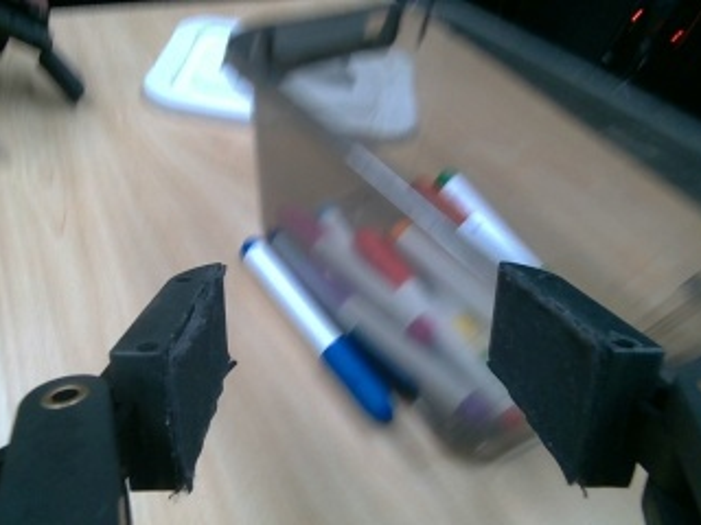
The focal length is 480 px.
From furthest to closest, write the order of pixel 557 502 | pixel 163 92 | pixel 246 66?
1. pixel 163 92
2. pixel 557 502
3. pixel 246 66

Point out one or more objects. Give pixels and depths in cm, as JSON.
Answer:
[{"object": "box", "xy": [623, 219], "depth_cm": 27.7}, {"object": "blue marker", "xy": [316, 329], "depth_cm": 25.9}]

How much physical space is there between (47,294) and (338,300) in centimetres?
16.4

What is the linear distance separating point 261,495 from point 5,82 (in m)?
0.394

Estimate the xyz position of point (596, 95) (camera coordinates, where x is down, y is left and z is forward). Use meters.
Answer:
(-0.089, -0.130, 0.261)

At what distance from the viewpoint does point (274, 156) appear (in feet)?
0.793

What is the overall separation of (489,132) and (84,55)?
1.215ft

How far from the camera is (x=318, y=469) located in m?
0.224

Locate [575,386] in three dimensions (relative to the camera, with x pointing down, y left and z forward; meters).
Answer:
(0.019, -0.033, 0.073)

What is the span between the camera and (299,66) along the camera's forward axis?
0.259 meters

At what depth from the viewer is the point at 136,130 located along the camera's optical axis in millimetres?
365

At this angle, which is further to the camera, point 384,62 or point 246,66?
point 384,62

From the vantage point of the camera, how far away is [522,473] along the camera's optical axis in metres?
0.242

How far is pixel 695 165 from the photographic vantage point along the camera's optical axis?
9.46 inches

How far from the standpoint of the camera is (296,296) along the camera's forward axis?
271mm

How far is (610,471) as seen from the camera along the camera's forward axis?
0.238ft

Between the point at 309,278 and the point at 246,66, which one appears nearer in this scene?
the point at 246,66

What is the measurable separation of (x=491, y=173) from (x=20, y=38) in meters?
0.356
